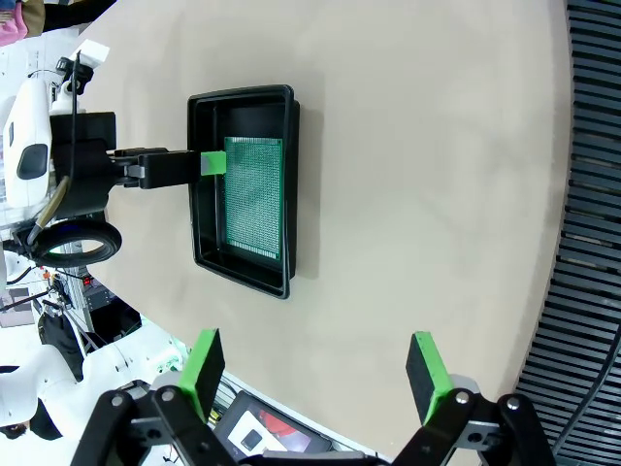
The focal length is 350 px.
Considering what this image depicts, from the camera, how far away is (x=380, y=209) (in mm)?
271

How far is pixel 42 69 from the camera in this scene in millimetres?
2181

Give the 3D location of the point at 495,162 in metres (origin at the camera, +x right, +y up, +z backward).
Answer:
(0.127, 0.055, -0.209)

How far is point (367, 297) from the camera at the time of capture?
0.300 metres

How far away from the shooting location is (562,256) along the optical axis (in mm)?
177

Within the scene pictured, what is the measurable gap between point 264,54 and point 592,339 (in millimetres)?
363

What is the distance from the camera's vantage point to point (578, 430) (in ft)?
0.593

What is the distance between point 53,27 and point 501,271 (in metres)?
2.680

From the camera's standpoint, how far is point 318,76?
0.889ft

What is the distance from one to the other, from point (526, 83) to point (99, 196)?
1.088ft

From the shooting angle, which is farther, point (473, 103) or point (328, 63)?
point (328, 63)

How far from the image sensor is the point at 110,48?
477mm

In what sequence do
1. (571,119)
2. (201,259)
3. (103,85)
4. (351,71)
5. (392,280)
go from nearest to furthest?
(571,119)
(351,71)
(392,280)
(201,259)
(103,85)

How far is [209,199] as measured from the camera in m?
0.373

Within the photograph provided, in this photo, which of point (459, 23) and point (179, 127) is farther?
point (179, 127)

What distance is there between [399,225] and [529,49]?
0.166m

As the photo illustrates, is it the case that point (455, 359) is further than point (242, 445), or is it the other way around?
point (242, 445)

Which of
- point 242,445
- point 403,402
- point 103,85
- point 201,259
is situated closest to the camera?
point 403,402

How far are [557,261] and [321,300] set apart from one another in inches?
8.44

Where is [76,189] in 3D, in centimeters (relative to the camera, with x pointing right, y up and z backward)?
(-18.1, 4.1, -22.5)

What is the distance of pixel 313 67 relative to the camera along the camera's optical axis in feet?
0.888

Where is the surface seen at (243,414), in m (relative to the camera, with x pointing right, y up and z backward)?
(-0.143, -0.369, -0.676)

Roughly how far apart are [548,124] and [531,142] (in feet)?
0.059
